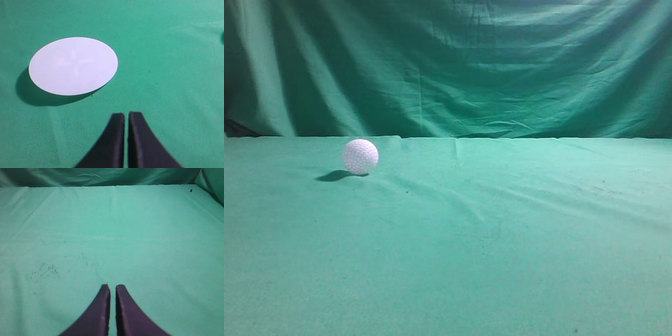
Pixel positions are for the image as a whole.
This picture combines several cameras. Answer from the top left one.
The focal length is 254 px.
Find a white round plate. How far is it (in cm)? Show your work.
Position in the image: (73, 66)
Edge pixels: (28, 66), (118, 66)
Apparent size = 118 - 28 = 90 px
Actual size ≈ 12.1 cm
Distance = focal length * actual size / apparent size = 254 * 12.1 / 90 = 34.1 cm
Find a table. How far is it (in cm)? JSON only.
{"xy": [174, 79], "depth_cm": 31.4}
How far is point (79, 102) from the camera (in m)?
0.30
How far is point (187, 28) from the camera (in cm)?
39.3
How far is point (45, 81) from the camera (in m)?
0.33
